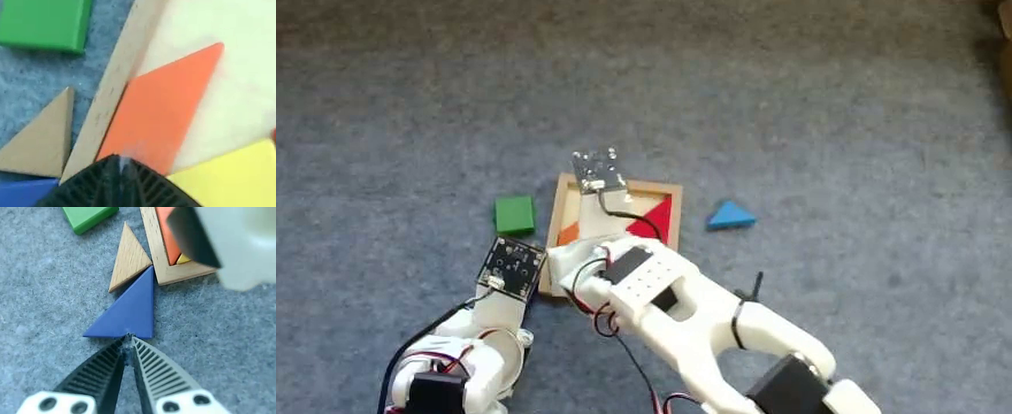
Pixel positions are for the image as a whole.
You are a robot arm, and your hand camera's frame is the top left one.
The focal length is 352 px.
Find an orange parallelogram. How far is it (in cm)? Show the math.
Location: (164, 108)
Opposite edges: (125, 87), (193, 116)
Size in the image = √((193 - 125)² + (116 - 87)²) = 74 px
Real size ≈ 2.6 cm
Depth = focal length · real size / size in the image = 352 · 2.6 / 74 = 12.4 cm
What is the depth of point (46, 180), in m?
0.13
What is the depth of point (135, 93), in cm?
12.4
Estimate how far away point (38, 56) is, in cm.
14.4
